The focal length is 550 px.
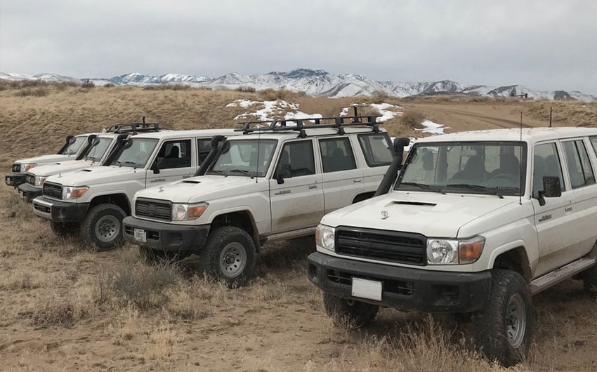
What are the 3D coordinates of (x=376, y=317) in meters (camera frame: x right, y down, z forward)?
(0.84, 1.43, 6.01)

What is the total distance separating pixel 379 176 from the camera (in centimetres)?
874

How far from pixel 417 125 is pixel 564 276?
886 inches

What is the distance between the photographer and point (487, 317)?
14.3 ft

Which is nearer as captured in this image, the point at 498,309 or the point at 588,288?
the point at 498,309

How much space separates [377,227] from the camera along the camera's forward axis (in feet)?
15.4

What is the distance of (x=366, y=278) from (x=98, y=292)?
11.3 feet

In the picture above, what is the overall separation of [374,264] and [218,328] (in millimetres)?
2012

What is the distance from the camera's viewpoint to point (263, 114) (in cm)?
2911

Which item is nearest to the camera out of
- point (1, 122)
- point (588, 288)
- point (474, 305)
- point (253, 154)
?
point (474, 305)

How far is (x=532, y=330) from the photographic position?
5148mm

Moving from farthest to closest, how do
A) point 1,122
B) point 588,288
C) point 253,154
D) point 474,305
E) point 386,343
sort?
1. point 1,122
2. point 253,154
3. point 588,288
4. point 386,343
5. point 474,305

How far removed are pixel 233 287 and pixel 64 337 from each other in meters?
2.18

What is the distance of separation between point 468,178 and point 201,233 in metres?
3.25

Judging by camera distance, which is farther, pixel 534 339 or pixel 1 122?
pixel 1 122

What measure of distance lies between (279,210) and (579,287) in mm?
3901

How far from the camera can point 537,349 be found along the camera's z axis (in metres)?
5.02

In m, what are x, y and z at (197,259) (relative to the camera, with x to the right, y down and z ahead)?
(-1.57, 1.14, 8.60)

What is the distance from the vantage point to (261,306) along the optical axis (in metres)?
6.46

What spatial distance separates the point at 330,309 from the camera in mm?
5484

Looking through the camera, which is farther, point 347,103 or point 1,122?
point 347,103

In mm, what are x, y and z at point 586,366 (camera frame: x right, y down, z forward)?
(2463, 1545, 4723)

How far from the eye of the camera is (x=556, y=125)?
97.8ft
